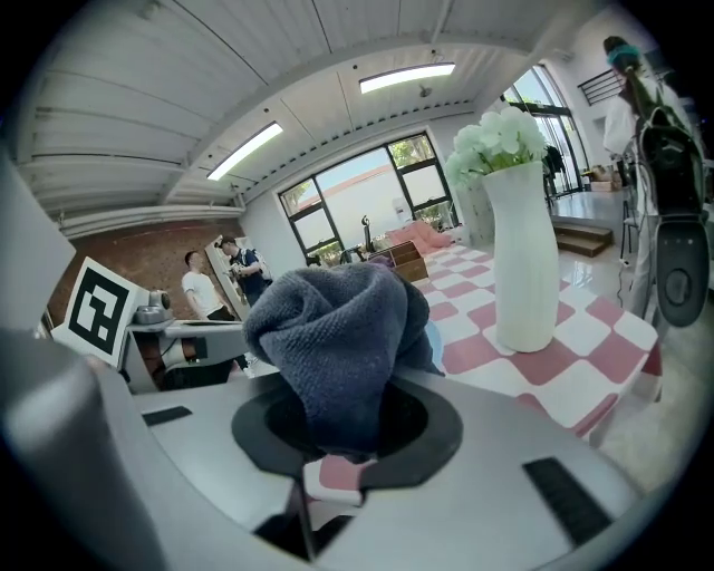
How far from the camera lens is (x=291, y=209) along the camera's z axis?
3493mm

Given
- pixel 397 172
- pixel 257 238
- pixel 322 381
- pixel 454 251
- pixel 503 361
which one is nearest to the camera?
pixel 322 381

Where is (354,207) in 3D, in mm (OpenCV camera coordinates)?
(4, -1517, 3369)

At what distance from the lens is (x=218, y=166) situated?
4.930 ft

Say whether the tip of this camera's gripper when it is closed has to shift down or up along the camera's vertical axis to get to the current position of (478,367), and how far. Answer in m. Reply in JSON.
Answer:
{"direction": "down", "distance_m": 0.069}

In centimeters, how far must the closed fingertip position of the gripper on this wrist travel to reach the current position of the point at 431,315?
30.5

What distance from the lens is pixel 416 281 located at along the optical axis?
1.803 feet

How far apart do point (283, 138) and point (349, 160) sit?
143.7 centimetres

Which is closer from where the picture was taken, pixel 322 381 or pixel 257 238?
pixel 322 381

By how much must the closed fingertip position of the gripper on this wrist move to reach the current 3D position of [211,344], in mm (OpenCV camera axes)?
(-116, 2, 8)

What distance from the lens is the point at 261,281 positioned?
2.075m

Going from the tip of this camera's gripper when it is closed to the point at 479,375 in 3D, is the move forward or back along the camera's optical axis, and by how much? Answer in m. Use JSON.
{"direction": "forward", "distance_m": 0.071}

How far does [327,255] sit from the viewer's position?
3.730 metres

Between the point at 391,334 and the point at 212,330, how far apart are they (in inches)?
5.81

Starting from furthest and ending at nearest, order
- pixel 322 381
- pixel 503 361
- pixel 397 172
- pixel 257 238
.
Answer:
pixel 257 238 > pixel 397 172 > pixel 503 361 > pixel 322 381

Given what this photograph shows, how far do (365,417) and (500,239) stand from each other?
9.24 inches

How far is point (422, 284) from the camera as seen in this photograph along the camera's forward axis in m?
0.509

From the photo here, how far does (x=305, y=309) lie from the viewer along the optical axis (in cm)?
7.1

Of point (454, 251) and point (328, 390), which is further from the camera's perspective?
point (454, 251)

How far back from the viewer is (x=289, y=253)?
11.851 feet

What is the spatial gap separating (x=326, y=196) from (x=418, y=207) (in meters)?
1.955

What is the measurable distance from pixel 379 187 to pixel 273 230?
2.468 metres

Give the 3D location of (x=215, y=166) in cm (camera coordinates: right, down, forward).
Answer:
(-171.9, -141.6, 150.2)

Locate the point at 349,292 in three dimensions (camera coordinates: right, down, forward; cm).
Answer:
(-0.2, 0.6, 8.1)

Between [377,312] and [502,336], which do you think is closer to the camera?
[377,312]

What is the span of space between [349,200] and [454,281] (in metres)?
3.369

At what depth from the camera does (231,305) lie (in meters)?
2.631
